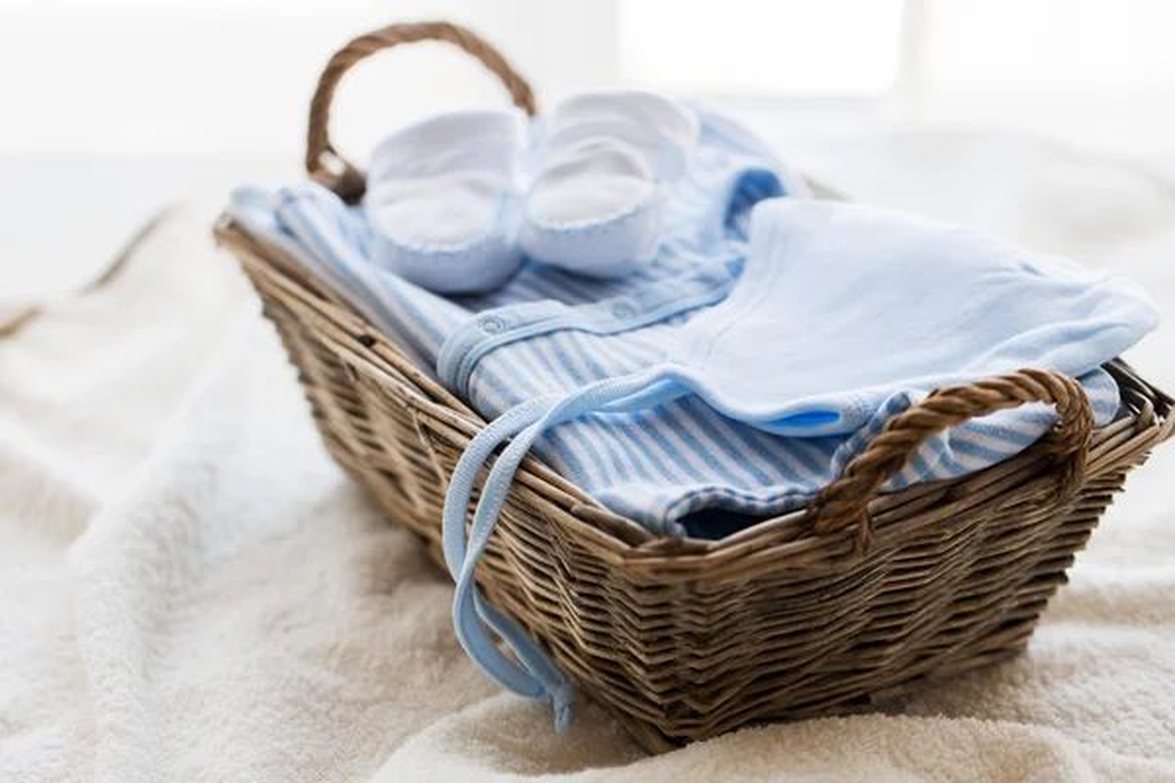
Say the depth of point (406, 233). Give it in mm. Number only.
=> 862
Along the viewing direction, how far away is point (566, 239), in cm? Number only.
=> 84.4
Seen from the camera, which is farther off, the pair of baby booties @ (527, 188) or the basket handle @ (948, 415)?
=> pair of baby booties
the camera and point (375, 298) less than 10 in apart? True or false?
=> false
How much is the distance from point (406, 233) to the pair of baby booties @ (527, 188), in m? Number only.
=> 0.068
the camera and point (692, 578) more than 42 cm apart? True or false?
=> true
